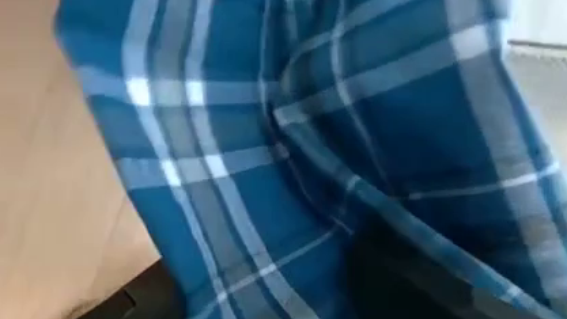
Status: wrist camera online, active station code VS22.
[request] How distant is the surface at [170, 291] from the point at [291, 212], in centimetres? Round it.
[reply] 4
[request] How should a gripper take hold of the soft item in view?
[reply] Pinch a fold of it gently
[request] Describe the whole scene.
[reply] A blue plaid cloth with white and grey stripes fills most of the view, hanging in loose folds. A light tan surface shows on the left, and a pale area is visible at the upper right. The bottom edge has some dark shapes, and the picture is somewhat blurry.
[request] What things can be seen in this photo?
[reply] A piece of checked fabric, a pale brown surface, and some dark shapes along the bottom edge are in view.
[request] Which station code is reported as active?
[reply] The active station code is VS22.
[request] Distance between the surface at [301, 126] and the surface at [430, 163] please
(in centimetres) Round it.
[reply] 3
